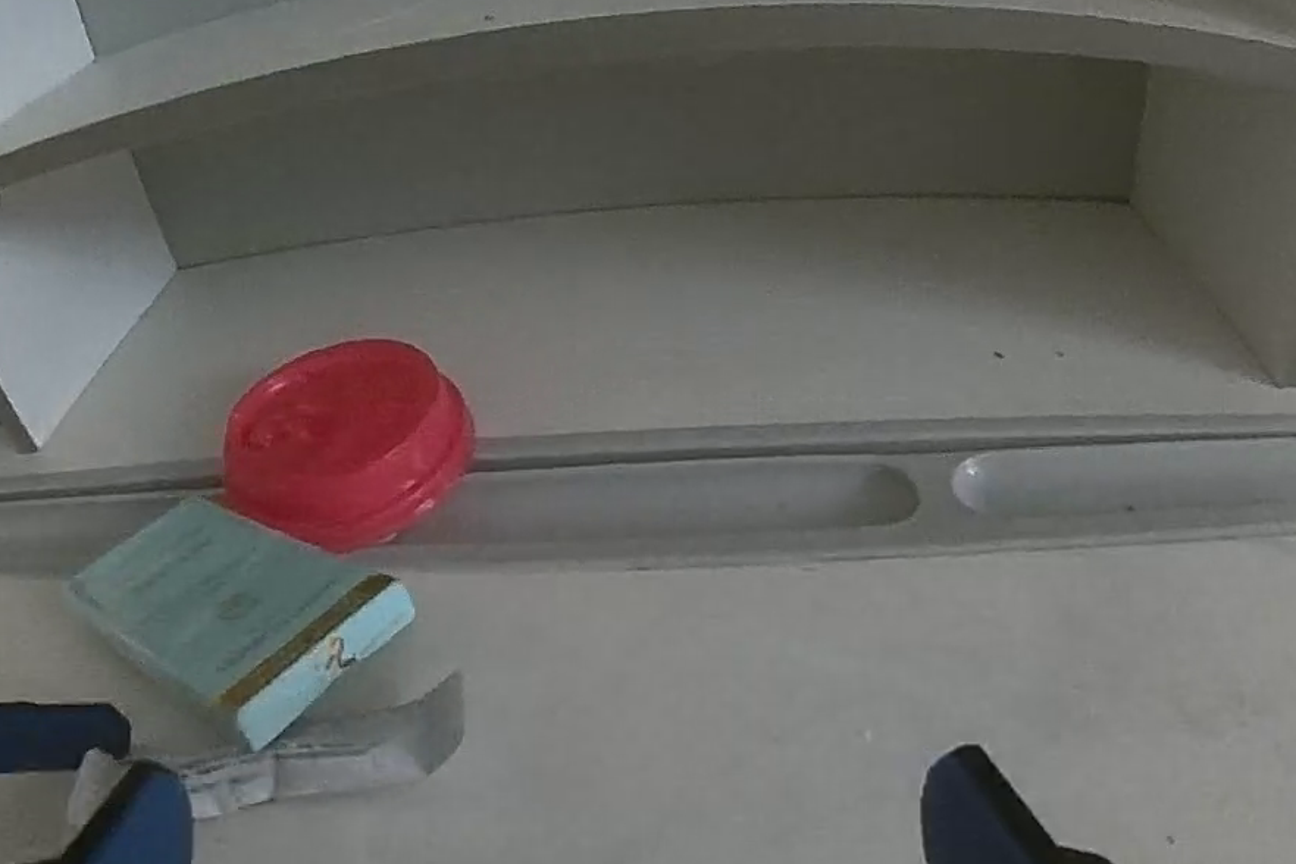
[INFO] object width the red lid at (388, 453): 0.075 metres.
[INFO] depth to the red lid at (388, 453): 0.250 metres.
